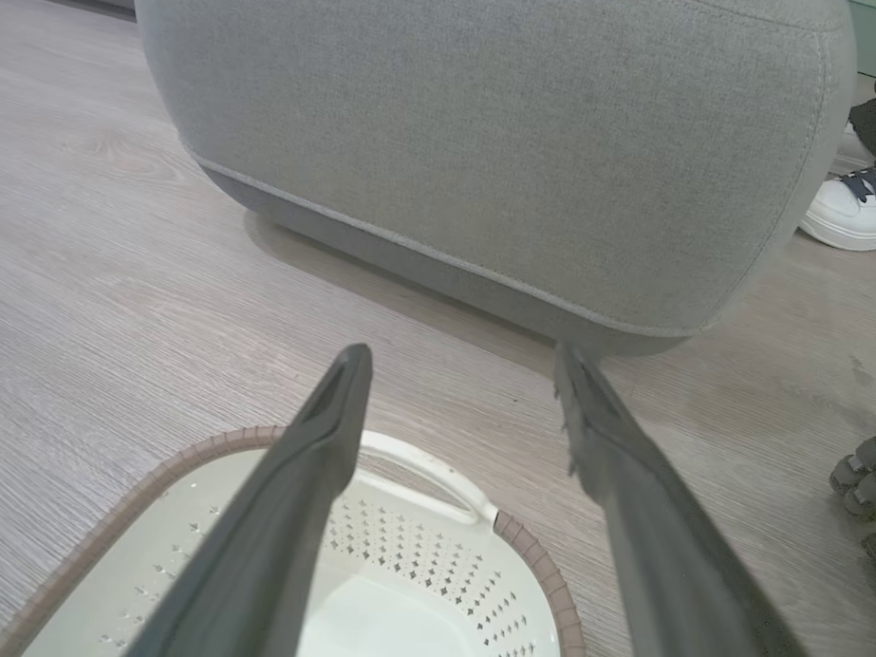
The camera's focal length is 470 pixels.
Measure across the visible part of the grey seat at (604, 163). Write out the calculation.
True size ≈ 52.8 cm
Edges: (200, 163), (829, 163)
Apparent size = 829 - 200 = 629 px
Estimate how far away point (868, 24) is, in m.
1.18
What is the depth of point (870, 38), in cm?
120.0
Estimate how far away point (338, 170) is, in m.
0.39
